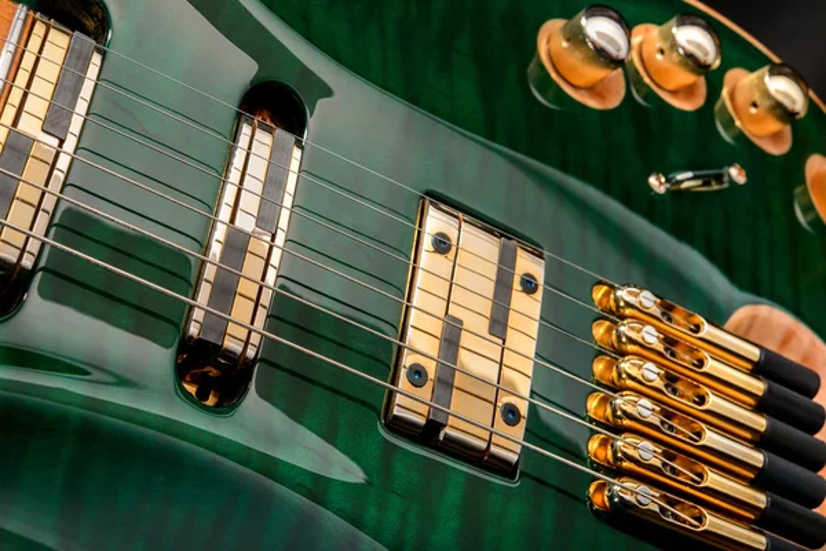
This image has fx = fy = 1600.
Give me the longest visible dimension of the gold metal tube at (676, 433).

approx. 1.7 inches

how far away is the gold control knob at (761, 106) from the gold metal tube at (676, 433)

approx. 4.3 inches

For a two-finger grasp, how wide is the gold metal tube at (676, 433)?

approx. 0.3 inches

